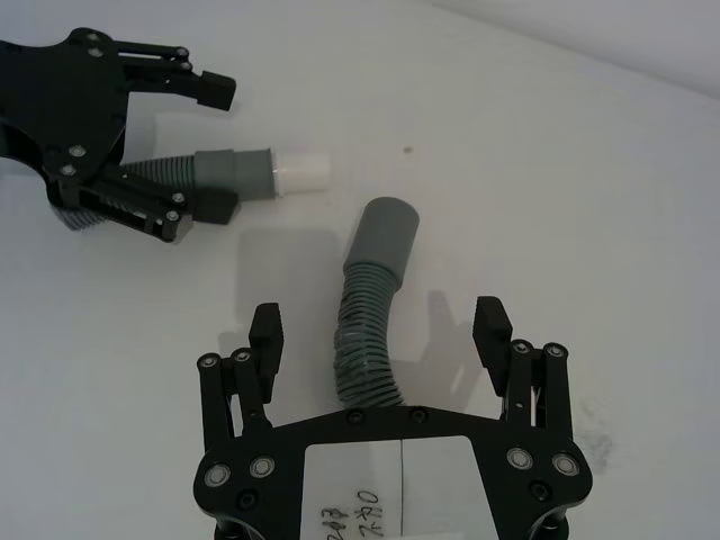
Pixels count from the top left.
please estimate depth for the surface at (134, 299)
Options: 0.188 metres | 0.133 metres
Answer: 0.188 metres
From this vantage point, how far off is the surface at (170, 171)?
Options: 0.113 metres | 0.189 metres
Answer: 0.189 metres
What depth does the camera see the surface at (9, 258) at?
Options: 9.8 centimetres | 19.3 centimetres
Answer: 19.3 centimetres
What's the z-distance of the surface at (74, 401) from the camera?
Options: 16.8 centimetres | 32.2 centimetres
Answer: 16.8 centimetres
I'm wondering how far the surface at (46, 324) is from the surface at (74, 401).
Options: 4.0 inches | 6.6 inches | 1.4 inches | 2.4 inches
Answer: 1.4 inches
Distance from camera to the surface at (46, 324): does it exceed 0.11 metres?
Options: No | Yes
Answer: Yes
